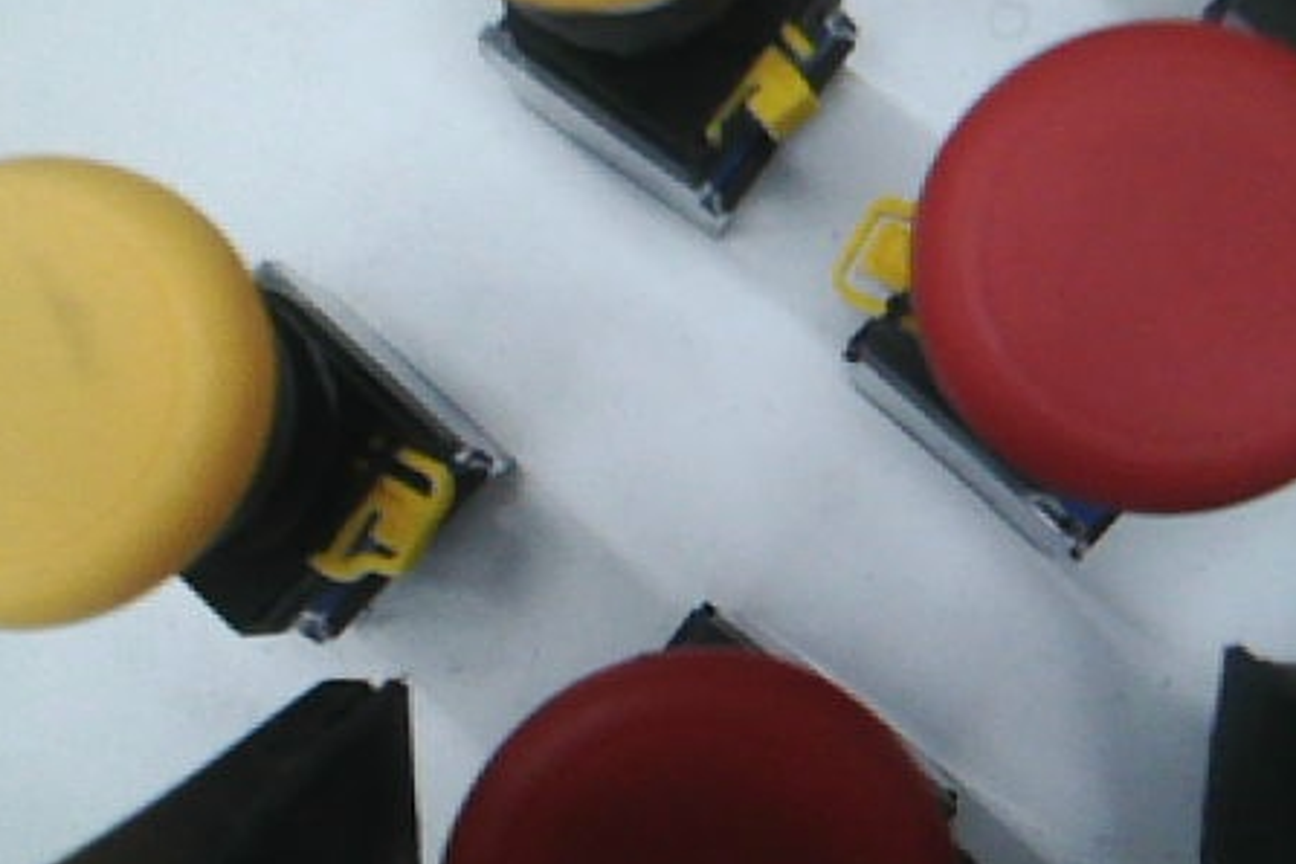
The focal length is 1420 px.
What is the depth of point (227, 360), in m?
0.112
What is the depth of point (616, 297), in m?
0.184
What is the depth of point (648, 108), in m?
0.151
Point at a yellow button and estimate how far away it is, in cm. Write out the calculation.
Location: (76, 340)
Opposite edges: (78, 160), (78, 616)
Size in the image = 616 − 160 = 456 px
Real size ≈ 3.6 cm
Distance = focal length × real size / size in the image = 1420 × 3.6 / 456 = 11.2 cm
